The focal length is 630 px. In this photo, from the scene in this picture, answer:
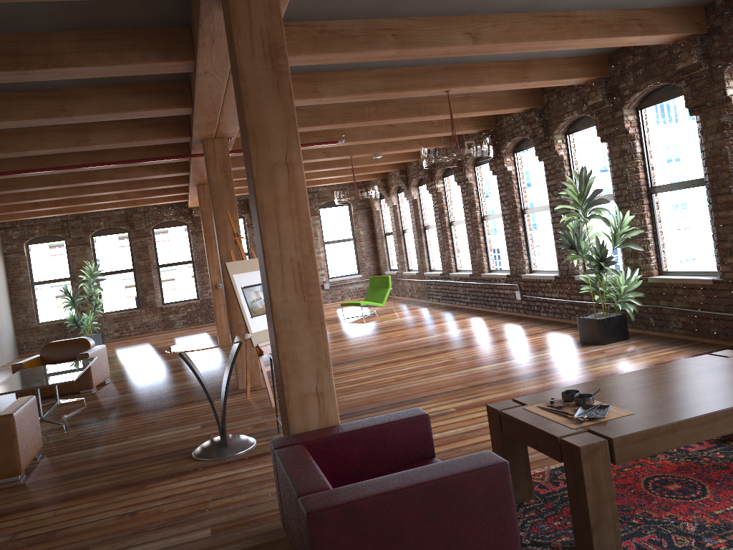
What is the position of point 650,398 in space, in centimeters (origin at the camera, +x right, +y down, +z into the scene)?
(149, 80, 332)

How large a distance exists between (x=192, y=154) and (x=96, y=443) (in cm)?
389

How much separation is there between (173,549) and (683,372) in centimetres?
312

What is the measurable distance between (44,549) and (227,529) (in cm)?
114

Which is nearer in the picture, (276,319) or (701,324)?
(276,319)

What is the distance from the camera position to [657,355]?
650 centimetres

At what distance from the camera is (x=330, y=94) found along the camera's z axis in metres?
6.63

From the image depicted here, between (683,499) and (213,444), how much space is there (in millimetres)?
3538

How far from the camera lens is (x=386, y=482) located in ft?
8.42

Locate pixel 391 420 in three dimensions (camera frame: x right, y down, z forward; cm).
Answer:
(13, 95, 344)

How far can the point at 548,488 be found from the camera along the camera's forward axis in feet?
12.0

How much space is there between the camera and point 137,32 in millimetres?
4727

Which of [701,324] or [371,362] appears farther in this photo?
[371,362]

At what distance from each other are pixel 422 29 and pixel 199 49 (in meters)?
1.93

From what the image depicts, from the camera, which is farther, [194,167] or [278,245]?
[194,167]

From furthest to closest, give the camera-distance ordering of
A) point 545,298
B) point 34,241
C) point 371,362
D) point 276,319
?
point 34,241
point 545,298
point 371,362
point 276,319

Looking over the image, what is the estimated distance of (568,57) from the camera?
293 inches

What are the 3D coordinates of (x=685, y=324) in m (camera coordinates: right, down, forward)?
(3.54, 0.87, 7.05)

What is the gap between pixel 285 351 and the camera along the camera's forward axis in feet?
11.4

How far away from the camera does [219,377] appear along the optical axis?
8764 mm

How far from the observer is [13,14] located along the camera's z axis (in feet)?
13.8

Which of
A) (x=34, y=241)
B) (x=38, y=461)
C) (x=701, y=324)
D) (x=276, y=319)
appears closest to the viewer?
(x=276, y=319)

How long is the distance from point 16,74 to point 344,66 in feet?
10.0
